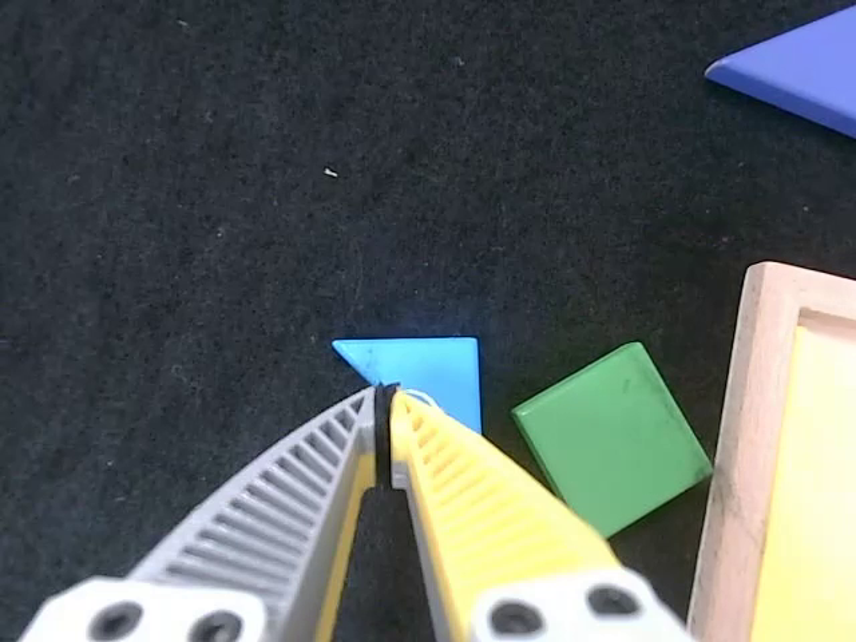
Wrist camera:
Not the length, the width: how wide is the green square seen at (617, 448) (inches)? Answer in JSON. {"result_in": 1.4}
